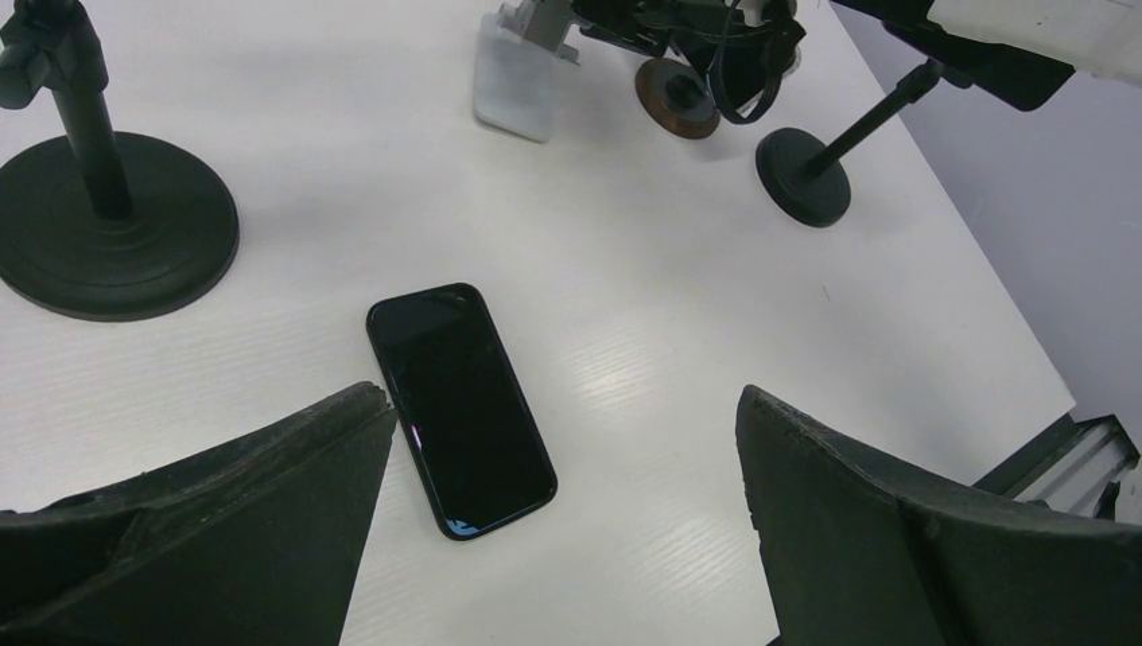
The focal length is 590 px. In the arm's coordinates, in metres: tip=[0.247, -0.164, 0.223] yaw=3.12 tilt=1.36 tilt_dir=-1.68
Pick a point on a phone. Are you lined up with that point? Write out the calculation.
Phone: pixel (481, 458)
Going straight down, the gripper lands at: (419, 511)
Error right in the image ≈ 0.031 m
Error up in the image ≈ 0.032 m
Image right, in the arm's axes = (cos(yaw), sin(yaw)) = (cos(3.12), sin(3.12)) = (-1.000, 0.022)
Image up, in the arm's axes = (-sin(yaw), cos(yaw)) = (-0.022, -1.000)
Move = error right × image right + error up × image up = 0.031 × (-1.000, 0.022) + 0.032 × (-0.022, -1.000) = (-0.032, -0.031) m
Goal = tip + move = (0.247, -0.164) + (-0.032, -0.031) = (0.215, -0.195) m
Length of the move = √((-0.032)² + (-0.031)²) = 0.045 m
Lined up (within 0.02 m)? 0.045 ≥ 0.02, so no
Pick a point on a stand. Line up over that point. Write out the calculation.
Stand: pixel (116, 207)
Going straight down, the gripper lands at: (419, 511)
Error right in the image ≈ -0.176 m
Error up in the image ≈ 0.131 m
Image right, in the arm's axes = (cos(yaw), sin(yaw)) = (cos(3.12), sin(3.12)) = (-1.000, 0.022)
Image up, in the arm's axes = (-sin(yaw), cos(yaw)) = (-0.022, -1.000)
Move = error right × image right + error up × image up = -0.176 × (-1.000, 0.022) + 0.131 × (-0.022, -1.000) = (0.173, -0.135) m
Goal = tip + move = (0.247, -0.164) + (0.173, -0.135) = (0.420, -0.299) m
Length of the move = √(0.173² + (-0.135)²) = 0.219 m
Lined up to begin with (within 0.02 m)? 0.219 ≥ 0.02, so no
